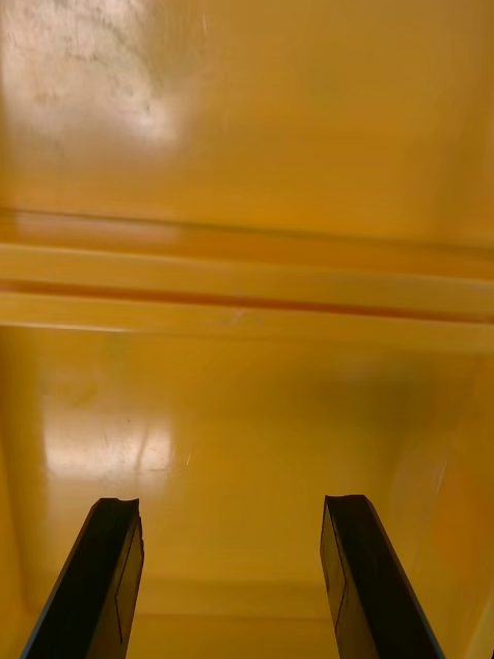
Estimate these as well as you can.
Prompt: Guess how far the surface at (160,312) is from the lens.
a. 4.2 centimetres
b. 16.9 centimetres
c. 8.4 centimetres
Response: b. 16.9 centimetres

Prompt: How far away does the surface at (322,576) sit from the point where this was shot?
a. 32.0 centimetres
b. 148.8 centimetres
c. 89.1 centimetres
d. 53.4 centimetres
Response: a. 32.0 centimetres

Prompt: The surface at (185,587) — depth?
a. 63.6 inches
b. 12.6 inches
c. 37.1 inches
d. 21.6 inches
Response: b. 12.6 inches

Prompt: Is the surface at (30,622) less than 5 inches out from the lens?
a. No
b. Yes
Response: a. No

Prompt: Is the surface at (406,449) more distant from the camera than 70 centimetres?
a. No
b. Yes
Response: a. No

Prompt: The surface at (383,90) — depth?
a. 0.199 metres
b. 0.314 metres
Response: a. 0.199 metres

